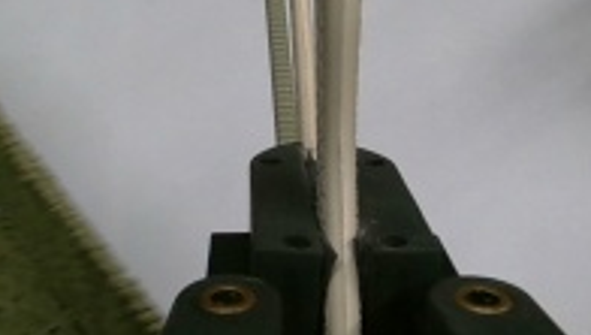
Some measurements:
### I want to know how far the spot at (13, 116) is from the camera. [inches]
The depth is 13.6 in.

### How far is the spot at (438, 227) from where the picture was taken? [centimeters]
Close to 35.1 cm.

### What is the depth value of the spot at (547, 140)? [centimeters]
Estimated at 40.0 cm.

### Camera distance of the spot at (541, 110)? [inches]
The spot at (541, 110) sits about 16.2 in away.

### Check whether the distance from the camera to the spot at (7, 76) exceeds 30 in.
Nope

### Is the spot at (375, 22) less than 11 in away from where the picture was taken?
Nope

